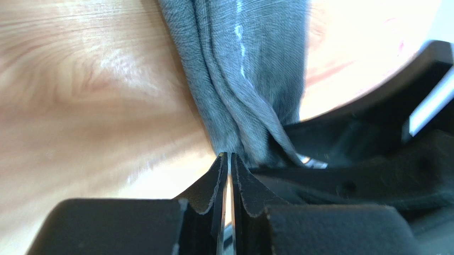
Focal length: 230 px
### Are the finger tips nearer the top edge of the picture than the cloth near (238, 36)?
No.

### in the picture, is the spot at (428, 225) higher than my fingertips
No.

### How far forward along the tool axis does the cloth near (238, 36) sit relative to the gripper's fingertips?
That'd be 0.050 m.

